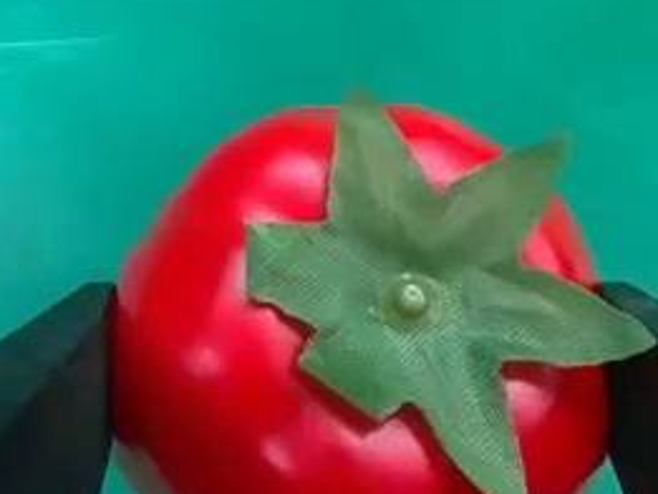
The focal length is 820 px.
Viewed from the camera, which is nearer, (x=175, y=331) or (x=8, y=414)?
(x=8, y=414)

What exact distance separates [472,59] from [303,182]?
7.7cm

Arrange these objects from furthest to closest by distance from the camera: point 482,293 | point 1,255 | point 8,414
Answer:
1. point 1,255
2. point 482,293
3. point 8,414

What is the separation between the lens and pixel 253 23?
0.523ft

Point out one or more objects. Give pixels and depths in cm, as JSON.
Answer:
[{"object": "red tomato", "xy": [364, 374], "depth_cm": 8.8}]

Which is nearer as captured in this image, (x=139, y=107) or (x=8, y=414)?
(x=8, y=414)

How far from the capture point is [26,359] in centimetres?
8.2

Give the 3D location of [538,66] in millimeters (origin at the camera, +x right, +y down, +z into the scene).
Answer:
(41, -36, 163)

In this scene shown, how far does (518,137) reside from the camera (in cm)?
16.2

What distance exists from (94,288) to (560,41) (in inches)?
4.20

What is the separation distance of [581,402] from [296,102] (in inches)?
3.39

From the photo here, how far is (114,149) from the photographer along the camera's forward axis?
158mm

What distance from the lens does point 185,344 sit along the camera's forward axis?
0.092 m

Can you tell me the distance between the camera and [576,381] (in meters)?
0.096

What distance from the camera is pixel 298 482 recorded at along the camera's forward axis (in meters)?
0.088

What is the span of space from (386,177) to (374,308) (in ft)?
0.049

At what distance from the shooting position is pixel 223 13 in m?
0.159

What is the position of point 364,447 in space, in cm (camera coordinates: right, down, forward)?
(0.4, 2.1, 8.9)
